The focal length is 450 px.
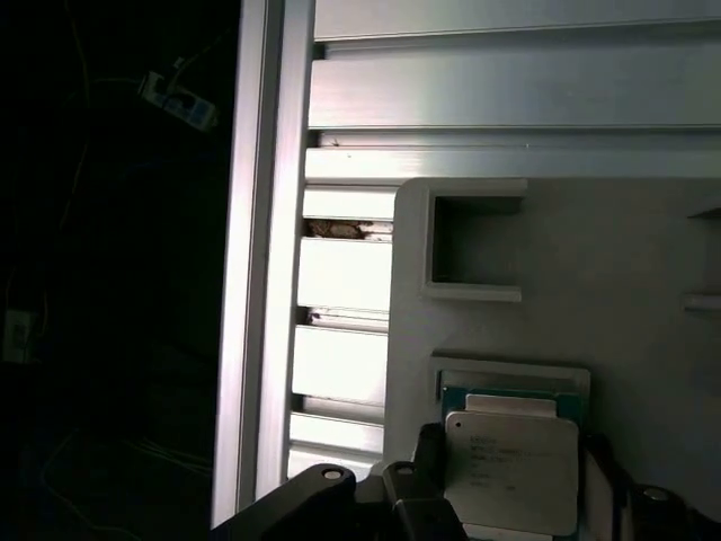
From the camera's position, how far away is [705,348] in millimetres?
158

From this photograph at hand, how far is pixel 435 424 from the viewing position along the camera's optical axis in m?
0.169

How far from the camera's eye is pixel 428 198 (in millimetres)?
144

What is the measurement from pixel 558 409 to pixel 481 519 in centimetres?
4.8

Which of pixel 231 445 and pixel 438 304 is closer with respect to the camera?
pixel 438 304

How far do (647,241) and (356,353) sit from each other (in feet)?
0.396

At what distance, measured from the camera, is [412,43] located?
0.189 metres

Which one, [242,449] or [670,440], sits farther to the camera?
[242,449]

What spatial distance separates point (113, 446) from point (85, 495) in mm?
167

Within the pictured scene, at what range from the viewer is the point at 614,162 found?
170 mm

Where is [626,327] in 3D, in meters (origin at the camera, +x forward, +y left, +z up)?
(0.164, -0.099, -0.018)

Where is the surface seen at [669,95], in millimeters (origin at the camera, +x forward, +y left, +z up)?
(165, -116, 69)

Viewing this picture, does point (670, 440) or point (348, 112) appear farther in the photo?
point (348, 112)

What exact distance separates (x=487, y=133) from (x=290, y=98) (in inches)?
3.47

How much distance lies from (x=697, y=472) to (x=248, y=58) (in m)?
0.246

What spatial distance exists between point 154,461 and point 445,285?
1.199 meters

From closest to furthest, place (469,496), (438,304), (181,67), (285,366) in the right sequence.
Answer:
1. (469,496)
2. (438,304)
3. (285,366)
4. (181,67)

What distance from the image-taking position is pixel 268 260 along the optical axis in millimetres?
204

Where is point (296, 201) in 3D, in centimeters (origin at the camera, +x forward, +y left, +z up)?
(20.0, 2.8, 3.5)

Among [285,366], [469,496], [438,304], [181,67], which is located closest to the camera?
[469,496]

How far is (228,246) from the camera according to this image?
0.677 ft

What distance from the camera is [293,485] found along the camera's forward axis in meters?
0.117

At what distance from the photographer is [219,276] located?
105.8cm
